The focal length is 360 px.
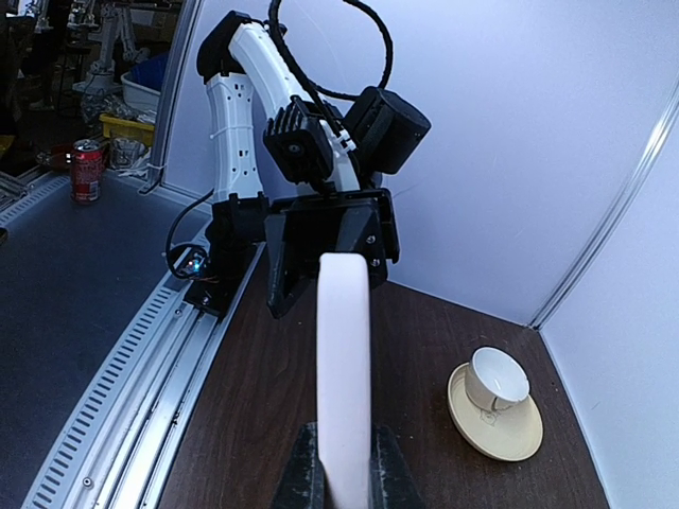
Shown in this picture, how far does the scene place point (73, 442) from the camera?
0.27 meters

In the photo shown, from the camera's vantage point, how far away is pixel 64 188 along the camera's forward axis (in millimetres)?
582

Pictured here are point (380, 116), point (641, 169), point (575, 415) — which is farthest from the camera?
point (641, 169)

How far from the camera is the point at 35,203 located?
0.51m

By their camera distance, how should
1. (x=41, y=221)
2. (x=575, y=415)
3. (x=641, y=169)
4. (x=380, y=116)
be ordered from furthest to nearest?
(x=641, y=169) → (x=575, y=415) → (x=41, y=221) → (x=380, y=116)

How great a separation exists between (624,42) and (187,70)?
0.92 metres

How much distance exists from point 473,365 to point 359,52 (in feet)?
1.87

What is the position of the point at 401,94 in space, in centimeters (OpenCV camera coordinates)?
(10.6, -29.2, 62.2)

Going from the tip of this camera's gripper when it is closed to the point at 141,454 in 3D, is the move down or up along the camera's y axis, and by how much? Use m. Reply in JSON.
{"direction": "down", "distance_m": 0.161}

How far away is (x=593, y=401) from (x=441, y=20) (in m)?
0.82

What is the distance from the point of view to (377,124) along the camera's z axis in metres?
0.30

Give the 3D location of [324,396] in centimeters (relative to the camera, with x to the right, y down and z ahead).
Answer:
(-0.4, 3.1, 7.4)

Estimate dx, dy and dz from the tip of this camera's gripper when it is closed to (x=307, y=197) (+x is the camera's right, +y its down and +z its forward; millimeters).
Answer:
(-31, -97, 187)

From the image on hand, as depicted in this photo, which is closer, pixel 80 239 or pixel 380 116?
pixel 380 116

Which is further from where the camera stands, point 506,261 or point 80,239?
point 506,261

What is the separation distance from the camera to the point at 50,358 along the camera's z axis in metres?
0.33

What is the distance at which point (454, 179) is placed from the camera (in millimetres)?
701

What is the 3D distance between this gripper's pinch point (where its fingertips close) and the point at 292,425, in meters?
0.36

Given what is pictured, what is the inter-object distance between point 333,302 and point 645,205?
35.00 inches

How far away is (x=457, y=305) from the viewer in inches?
30.63

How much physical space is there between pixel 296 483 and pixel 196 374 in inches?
15.97

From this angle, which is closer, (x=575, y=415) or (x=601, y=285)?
(x=575, y=415)

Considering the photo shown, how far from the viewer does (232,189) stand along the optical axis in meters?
0.48

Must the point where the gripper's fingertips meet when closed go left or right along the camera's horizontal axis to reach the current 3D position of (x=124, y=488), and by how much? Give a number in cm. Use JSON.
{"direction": "left", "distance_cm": 22.3}

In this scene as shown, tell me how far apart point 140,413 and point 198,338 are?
0.14m

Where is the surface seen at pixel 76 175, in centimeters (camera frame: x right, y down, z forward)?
(-49.4, -14.1, 52.7)

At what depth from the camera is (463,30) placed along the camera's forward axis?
0.55m
